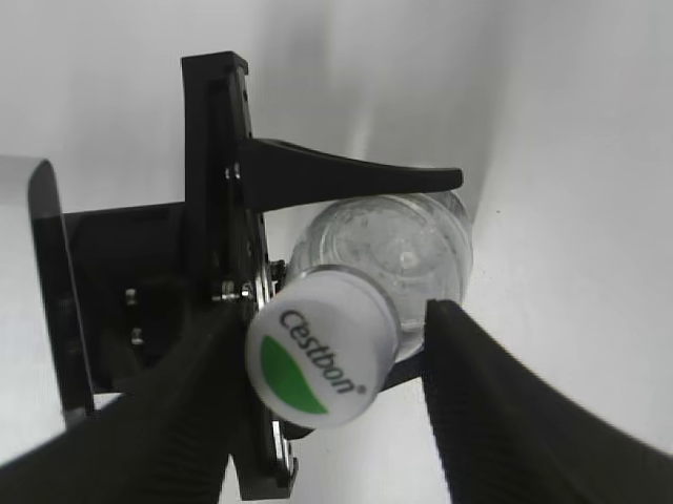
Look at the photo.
**Question:** the white cap at pixel <321, 347> how wide
**Answer:** 3.5 cm

